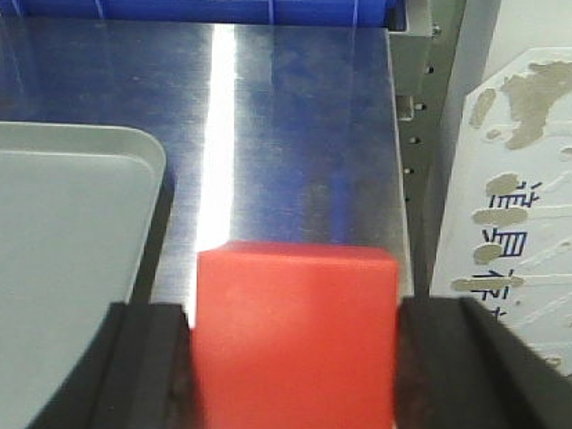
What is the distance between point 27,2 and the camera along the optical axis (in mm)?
539

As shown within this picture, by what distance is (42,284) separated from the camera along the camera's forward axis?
35.3cm

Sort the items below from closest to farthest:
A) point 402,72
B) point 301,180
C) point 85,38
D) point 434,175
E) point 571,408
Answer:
point 571,408 → point 301,180 → point 85,38 → point 402,72 → point 434,175

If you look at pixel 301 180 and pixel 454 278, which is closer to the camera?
pixel 301 180

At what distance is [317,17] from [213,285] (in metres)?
0.465

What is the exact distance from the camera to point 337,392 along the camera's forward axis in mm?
111

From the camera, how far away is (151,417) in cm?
8.9

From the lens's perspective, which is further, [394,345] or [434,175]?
[434,175]

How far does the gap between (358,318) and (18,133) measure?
358 mm

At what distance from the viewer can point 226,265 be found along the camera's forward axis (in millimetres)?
111

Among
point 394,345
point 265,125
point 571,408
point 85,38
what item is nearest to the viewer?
point 571,408

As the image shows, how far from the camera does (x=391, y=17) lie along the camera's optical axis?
564 millimetres

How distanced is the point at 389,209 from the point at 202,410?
0.972 feet

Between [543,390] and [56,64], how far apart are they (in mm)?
475

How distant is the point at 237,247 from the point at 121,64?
415 mm

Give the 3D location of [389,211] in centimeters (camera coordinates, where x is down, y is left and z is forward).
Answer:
(-0.2, -6.0, 39.7)

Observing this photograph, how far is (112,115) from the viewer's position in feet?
1.498

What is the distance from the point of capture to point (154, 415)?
9.0 centimetres

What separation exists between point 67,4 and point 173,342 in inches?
19.63

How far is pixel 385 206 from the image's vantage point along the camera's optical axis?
398 mm

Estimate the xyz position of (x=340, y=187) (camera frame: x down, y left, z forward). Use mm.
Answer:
(-16, -32, 410)

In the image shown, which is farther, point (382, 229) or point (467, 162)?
point (467, 162)

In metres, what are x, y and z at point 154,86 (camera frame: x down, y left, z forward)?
(-0.090, 0.093, 0.479)
